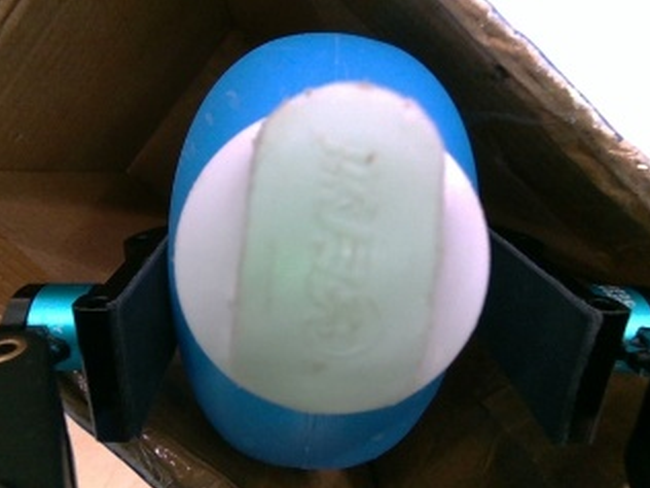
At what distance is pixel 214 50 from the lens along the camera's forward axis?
22.0cm

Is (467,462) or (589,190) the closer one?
(589,190)

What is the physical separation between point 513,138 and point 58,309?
0.088m

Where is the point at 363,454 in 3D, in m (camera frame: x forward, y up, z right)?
(0.089, -0.042, 0.007)

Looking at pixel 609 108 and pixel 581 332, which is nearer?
pixel 581 332

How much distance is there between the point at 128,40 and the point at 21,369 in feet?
0.386

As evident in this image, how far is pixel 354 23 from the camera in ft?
0.350

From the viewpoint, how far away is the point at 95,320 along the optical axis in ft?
0.200

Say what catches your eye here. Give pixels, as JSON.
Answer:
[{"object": "bottle", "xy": [326, 266]}]

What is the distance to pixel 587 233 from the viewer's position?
0.338ft

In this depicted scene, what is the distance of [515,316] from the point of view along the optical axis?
0.278 ft

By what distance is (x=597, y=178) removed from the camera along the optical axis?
8.1cm

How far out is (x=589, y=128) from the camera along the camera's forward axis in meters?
0.074

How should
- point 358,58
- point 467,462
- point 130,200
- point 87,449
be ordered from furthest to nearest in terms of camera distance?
point 87,449, point 130,200, point 467,462, point 358,58

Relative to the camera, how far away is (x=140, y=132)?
0.207 m

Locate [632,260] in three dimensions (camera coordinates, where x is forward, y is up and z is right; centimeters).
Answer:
(9.7, -0.3, 6.3)

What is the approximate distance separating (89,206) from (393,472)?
0.435 ft

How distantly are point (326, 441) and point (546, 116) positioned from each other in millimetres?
70
